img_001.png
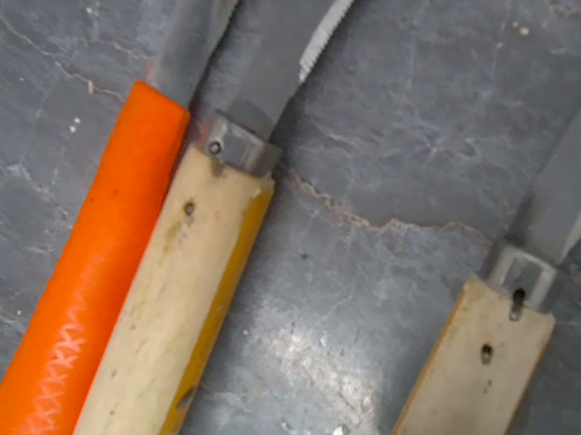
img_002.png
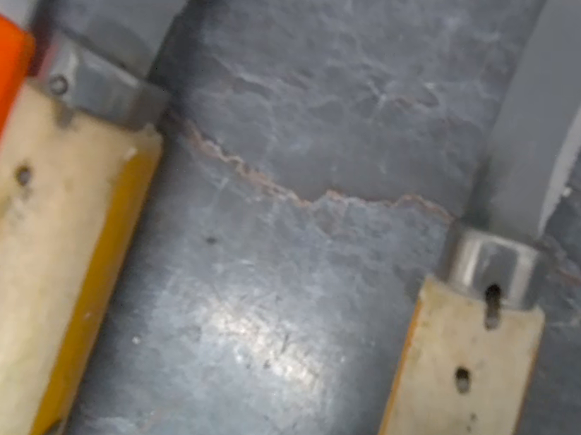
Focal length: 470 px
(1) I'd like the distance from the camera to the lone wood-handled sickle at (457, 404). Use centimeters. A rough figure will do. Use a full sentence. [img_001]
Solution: Looking through the camera, the lone wood-handled sickle at (457, 404) is about 9cm away.
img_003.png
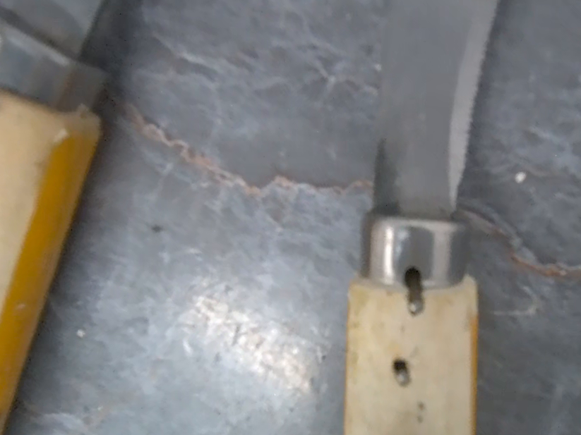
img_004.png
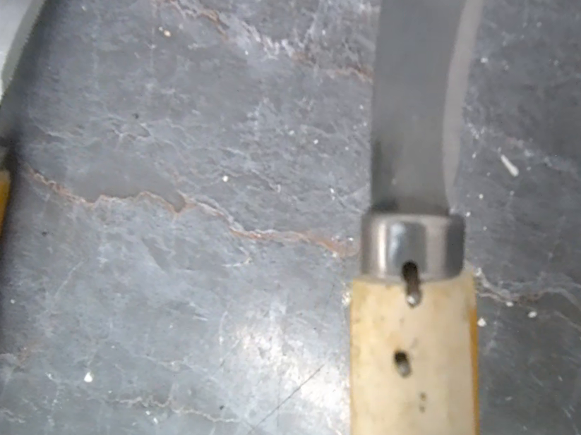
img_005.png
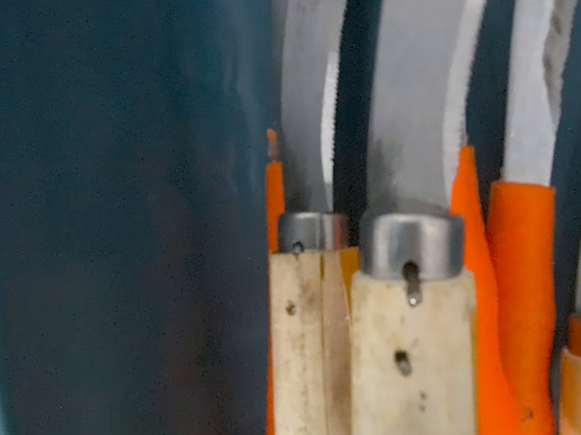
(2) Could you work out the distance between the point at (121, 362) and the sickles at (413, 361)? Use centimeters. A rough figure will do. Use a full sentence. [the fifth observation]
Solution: From the point at (121, 362) to the sickles at (413, 361) it is 6cm.
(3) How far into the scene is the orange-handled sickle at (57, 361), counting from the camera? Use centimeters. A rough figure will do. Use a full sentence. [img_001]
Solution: Along the camera's viewing axis, the orange-handled sickle at (57, 361) is 14cm out.
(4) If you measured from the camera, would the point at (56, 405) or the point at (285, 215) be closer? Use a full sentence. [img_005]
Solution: In the comparison between the point at (56, 405) and the point at (285, 215), the closer to the camera is the point at (56, 405).
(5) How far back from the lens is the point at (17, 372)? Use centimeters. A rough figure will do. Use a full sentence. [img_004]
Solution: From the lens, the point at (17, 372) is about 18cm away.
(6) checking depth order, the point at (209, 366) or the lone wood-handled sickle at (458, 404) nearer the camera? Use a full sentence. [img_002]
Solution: When the point at (209, 366) and the lone wood-handled sickle at (458, 404) are compared by distance to the camera, the closer is the lone wood-handled sickle at (458, 404).
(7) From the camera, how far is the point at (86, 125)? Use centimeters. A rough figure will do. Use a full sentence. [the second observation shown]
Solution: The point at (86, 125) lies at roughly 8cm from the camera.
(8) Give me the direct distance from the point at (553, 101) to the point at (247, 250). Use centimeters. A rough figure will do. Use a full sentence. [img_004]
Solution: The segment joining the point at (553, 101) and the point at (247, 250) has a length of 9cm.
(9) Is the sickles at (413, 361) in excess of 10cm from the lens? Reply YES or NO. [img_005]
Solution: NO
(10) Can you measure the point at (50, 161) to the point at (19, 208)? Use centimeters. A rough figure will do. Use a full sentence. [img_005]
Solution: As the crow flies, the point at (50, 161) to the point at (19, 208) is 1cm.
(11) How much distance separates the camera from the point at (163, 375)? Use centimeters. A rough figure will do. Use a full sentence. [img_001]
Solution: The range from the camera to the point at (163, 375) is 12cm.
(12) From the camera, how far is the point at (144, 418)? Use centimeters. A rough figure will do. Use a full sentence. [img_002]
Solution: The point at (144, 418) lies at roughly 11cm from the camera.
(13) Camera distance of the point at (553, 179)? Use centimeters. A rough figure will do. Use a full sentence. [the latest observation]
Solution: The scene depth at the point at (553, 179) is 11cm.
